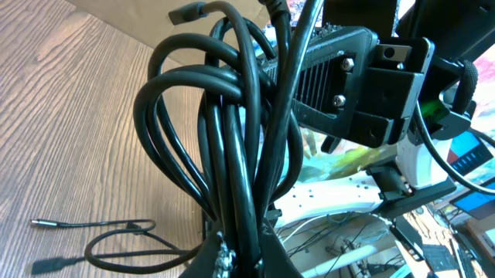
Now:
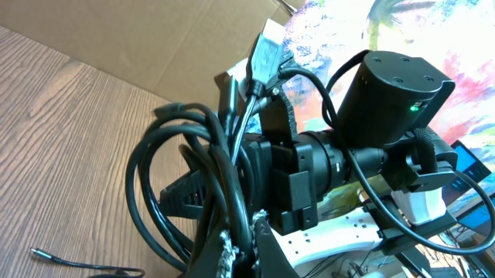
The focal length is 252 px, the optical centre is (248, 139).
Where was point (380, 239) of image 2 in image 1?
[381, 201]
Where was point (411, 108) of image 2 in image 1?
moved
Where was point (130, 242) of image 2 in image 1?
[136, 190]
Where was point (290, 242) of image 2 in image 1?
[294, 196]
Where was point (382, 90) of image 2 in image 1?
moved
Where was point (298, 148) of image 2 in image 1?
moved
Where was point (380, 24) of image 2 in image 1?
out of view
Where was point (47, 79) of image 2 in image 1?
[53, 26]
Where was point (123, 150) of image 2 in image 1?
[130, 104]
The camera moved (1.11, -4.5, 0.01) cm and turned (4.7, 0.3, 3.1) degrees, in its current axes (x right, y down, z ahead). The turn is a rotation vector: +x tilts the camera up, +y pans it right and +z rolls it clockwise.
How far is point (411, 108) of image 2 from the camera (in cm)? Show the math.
Same point in image 1: it moved, so can't triangulate
Depth ≈ 18.3 cm
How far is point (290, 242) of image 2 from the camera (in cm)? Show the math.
Same point in image 1: (294, 196)
Lens distortion: small
With the camera's turn undone = (294, 196) rotated by (-4.7, -0.3, -3.1) degrees = (297, 215)
Shift in y = 215 - 242 = -27 px
Pixels from centre = 215 - 139 = 76 px
Depth = (focal length * move down - pixels from centre * move ahead) / shift = (252 * (-4.5) - 76 * 0.01) / (-27) = (-1134 - 0.76) / (-27) = -1134.76 / (-27) = 42.0 cm
